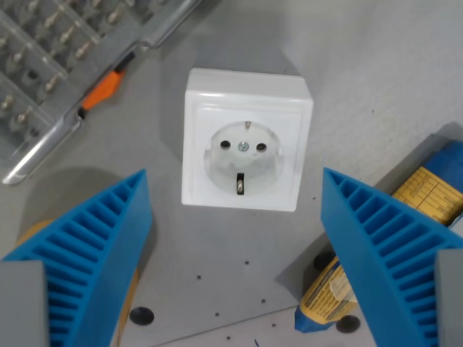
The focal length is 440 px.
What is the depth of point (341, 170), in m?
0.275
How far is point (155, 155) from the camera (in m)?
0.268
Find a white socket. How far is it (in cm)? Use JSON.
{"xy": [248, 119], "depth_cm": 20.6}
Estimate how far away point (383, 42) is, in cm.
24.0
